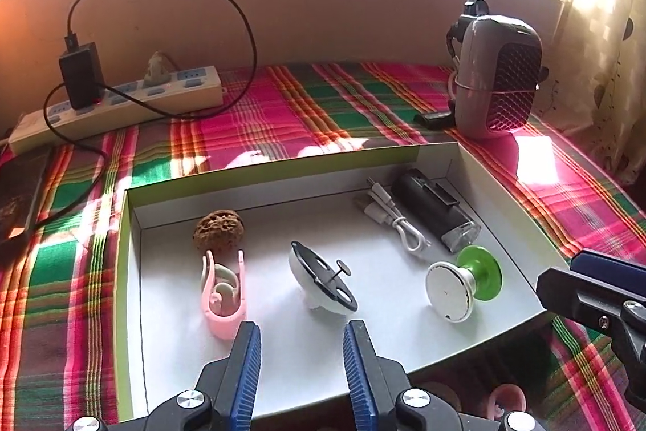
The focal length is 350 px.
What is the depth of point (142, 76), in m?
0.402
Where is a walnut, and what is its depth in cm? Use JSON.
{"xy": [219, 231], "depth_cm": 18.8}
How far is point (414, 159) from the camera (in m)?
0.243
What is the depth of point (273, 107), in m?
0.352
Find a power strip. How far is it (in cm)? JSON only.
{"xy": [194, 89], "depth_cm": 32.8}
